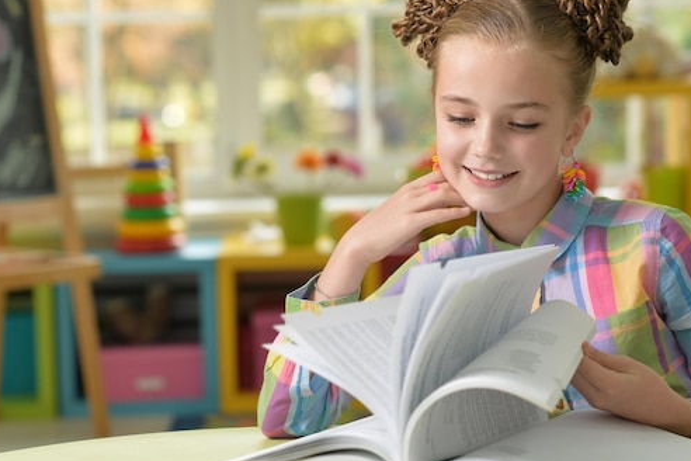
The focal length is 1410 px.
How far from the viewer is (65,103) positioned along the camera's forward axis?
13.7ft

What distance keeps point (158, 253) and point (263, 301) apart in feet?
1.00

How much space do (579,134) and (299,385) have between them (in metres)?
0.38

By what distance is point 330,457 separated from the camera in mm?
1069

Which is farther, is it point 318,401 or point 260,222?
point 260,222

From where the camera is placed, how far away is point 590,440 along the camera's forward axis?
3.47ft

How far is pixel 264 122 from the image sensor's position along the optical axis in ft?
13.8

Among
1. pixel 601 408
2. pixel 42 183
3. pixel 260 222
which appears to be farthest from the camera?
pixel 260 222

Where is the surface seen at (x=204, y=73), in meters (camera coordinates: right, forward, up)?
(-0.42, 4.19, 0.46)

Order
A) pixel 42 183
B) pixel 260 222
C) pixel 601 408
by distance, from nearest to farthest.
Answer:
pixel 601 408 < pixel 42 183 < pixel 260 222

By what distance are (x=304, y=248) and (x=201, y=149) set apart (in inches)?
28.4

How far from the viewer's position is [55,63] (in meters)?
4.15

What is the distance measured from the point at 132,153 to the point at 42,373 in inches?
32.6

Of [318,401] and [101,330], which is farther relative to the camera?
[101,330]

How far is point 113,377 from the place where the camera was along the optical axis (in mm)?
3649

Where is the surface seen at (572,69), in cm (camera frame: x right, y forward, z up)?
(21, 133, 15)

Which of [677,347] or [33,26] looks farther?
[33,26]

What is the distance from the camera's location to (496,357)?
1.00m

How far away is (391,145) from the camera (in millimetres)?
4229

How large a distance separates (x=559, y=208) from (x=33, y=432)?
7.86 feet

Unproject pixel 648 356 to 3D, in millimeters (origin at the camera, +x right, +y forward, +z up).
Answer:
(272, 1260, -113)

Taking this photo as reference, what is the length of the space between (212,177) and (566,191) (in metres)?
2.93

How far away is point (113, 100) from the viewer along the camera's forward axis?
416 centimetres
